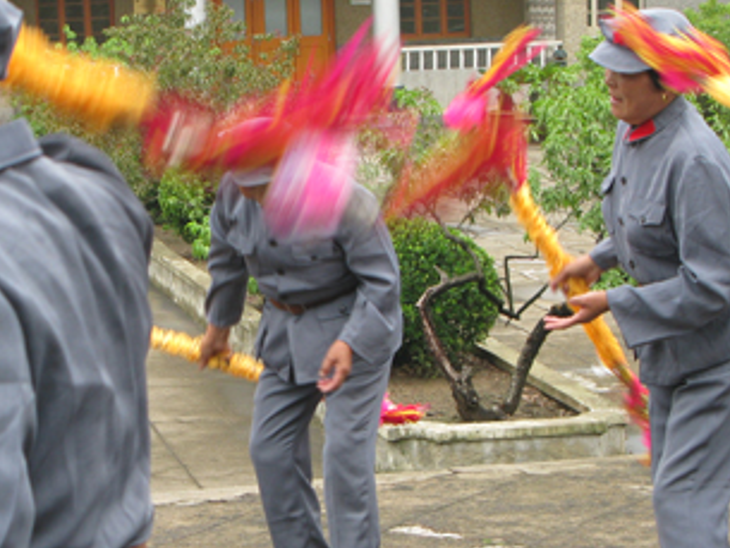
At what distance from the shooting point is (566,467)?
769 centimetres

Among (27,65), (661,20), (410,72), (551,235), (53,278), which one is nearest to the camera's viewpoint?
(53,278)

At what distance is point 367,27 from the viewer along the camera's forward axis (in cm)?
297

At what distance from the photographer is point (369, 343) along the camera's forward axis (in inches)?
218

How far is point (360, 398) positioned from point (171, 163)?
294cm

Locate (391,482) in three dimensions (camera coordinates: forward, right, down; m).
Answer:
(7.48, 0.13, 1.02)

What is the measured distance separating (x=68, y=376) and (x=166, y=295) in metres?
11.7

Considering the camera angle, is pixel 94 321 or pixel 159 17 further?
pixel 159 17

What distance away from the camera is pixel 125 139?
317cm

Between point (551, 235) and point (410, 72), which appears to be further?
point (410, 72)

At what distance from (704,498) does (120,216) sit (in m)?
3.05

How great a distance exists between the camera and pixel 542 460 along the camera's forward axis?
7.90 m

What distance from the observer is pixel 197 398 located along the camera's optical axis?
9649mm

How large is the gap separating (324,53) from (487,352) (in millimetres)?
7456

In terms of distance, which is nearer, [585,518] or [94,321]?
[94,321]

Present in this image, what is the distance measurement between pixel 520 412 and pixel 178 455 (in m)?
1.98

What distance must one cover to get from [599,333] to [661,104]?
1048 mm

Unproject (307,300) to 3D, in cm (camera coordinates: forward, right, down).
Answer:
(566, -21, 10)

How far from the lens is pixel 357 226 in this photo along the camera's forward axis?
526 centimetres

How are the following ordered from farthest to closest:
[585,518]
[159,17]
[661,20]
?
[159,17] > [585,518] > [661,20]

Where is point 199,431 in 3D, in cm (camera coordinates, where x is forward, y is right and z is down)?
(881, -96, 92)

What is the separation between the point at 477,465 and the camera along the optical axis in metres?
7.81

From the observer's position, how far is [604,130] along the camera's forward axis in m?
9.05
